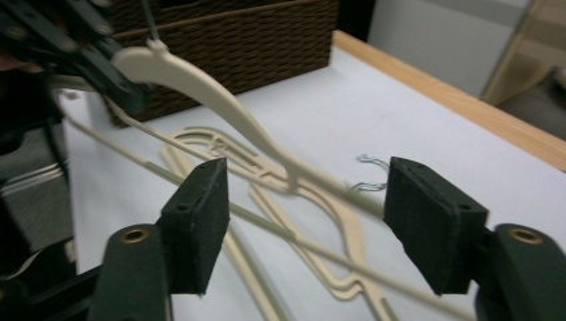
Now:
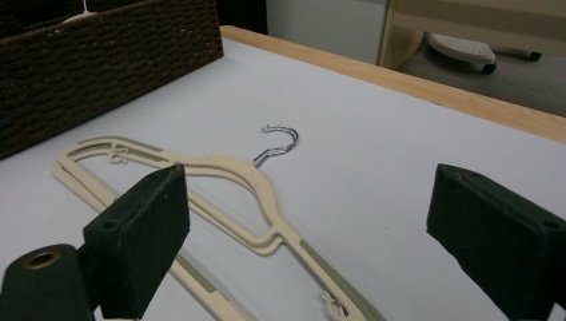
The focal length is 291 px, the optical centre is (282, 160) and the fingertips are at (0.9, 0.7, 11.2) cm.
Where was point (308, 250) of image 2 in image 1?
[389, 312]
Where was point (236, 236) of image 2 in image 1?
[317, 271]
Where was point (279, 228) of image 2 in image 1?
[361, 276]
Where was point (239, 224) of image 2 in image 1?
[322, 259]
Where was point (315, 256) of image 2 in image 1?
[394, 320]
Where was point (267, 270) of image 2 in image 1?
[340, 316]
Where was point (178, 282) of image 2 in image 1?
[253, 302]
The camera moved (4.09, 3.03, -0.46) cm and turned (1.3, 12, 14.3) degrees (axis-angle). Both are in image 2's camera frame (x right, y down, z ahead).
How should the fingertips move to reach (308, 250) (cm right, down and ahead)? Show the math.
Match in image 1: (389, 312)
Lens distortion: small
With the camera's turn undone = (389, 312) rotated by (-1.3, -12, -14.3) degrees = (358, 288)
Shift in x = 358 − 308 = 50 px
Pixels from centre = 358 − 282 = 76 px
Depth = (focal length × move right − pixels from centre × move ahead) ÷ shift = (291 × 4.09 − 76 × (-0.46)) ÷ 50 = (1190.19 − (-34.96)) ÷ 50 = 1225.15 ÷ 50 = 24.5 cm
Right of the camera = (x − centre x) × depth ÷ focal length = (308 − 282) × 24.5 ÷ 291 = 2.2 cm
Down from the camera = (y − centre y) × depth ÷ focal length = (250 − 160) × 24.5 ÷ 291 = 7.6 cm
Offset = (right, down, depth) − fingertips = (2.2, 7.6, 24.5) − (0.9, 0.7, 11.2) = (1.3, 6.9, 13.3) cm
Between the fingers? no
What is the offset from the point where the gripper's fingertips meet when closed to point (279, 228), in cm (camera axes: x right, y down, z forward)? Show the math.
Match in image 1: (361, 276)
Lens distortion: small
With the camera's turn undone = (361, 276) rotated by (-1.3, -12, -14.3) degrees = (325, 263)
Shift in x = 325 − 279 = 46 px
Pixels from centre = 325 − 282 = 43 px
Depth = (focal length × move right − pixels from centre × move ahead) ÷ shift = (291 × 4.09 − 43 × (-0.46)) ÷ 46 = (1190.19 − (-19.78)) ÷ 46 = 1209.97 ÷ 46 = 26.3 cm
Right of the camera = (x − centre x) × depth ÷ focal length = (279 − 282) × 26.3 ÷ 291 = -0.3 cm
Down from the camera = (y − centre y) × depth ÷ focal length = (228 − 160) × 26.3 ÷ 291 = 6.1 cm
Offset = (right, down, depth) − fingertips = (-0.3, 6.1, 26.3) − (0.9, 0.7, 11.2) = (-1.2, 5.4, 15.1) cm
Between the fingers? no
